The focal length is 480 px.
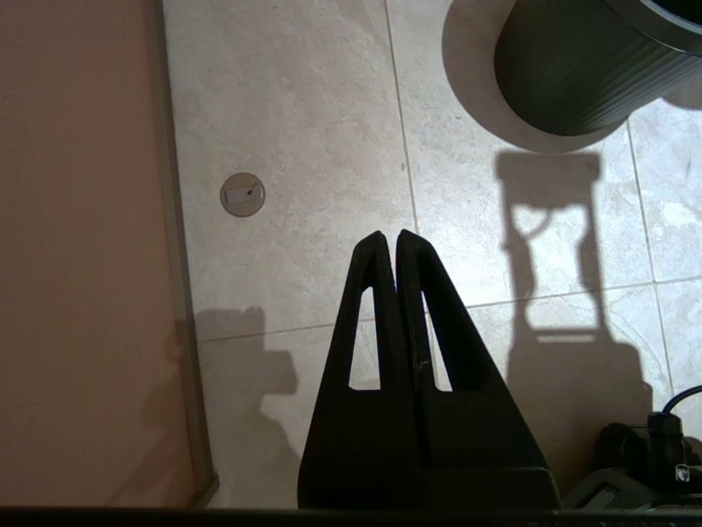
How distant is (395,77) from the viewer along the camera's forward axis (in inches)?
25.64

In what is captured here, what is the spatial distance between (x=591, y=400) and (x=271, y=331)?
427 millimetres

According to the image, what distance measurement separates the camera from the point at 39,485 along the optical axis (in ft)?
1.001

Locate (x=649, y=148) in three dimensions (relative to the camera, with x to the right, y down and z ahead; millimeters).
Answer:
(406, -156, 647)

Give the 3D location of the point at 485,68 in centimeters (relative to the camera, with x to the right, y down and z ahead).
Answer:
(18.4, -26.7, 65.6)

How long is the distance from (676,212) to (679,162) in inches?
2.75

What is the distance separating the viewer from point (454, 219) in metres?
0.636

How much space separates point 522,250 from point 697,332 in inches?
10.10

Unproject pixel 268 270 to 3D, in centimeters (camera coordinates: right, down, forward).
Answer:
(-10.9, 1.0, 62.6)

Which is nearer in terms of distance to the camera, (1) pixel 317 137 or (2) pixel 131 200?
(2) pixel 131 200

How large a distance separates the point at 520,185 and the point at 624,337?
0.243m

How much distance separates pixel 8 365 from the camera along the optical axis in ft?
0.956

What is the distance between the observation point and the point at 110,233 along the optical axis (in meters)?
0.445

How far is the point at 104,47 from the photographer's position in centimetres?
47.3

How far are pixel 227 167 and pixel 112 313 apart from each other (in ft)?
0.894

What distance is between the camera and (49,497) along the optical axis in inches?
12.32

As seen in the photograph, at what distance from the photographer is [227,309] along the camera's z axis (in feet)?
2.037

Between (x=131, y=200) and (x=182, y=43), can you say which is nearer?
(x=131, y=200)

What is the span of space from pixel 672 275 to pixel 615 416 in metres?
0.202

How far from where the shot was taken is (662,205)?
2.103 ft
